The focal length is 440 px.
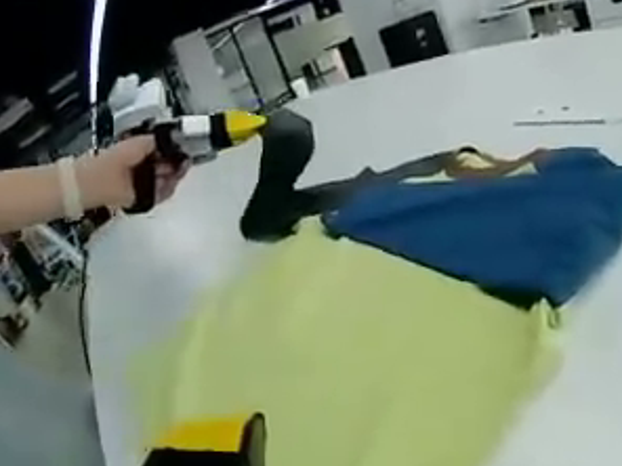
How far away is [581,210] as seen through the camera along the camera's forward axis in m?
0.252

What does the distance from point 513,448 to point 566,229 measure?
151 millimetres

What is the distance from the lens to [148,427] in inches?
12.54

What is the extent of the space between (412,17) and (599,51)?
2.121 metres

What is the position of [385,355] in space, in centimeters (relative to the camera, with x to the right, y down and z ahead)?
(4.1, 7.3, 25.4)

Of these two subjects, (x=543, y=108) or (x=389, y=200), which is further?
(x=543, y=108)

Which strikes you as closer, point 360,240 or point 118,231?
point 360,240

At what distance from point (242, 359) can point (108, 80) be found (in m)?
6.250

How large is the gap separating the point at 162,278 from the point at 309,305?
33.9 cm

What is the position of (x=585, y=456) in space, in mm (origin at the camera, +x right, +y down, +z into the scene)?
(101, 93, 136)

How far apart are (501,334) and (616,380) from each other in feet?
0.234

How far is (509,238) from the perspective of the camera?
0.899ft

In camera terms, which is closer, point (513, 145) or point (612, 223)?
point (612, 223)

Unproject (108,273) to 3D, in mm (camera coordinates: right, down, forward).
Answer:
(-417, 81, 827)

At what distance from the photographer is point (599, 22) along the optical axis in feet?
5.622

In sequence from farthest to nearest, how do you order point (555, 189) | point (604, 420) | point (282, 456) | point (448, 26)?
point (448, 26) → point (555, 189) → point (282, 456) → point (604, 420)

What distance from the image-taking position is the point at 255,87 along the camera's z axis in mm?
6191

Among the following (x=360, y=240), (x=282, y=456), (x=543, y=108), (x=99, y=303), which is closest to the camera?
(x=282, y=456)

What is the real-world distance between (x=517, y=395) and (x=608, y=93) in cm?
45.1

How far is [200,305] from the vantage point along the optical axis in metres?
0.458

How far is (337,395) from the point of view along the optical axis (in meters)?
0.246

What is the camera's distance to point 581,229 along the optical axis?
23.7cm

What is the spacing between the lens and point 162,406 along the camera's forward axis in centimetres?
33.2
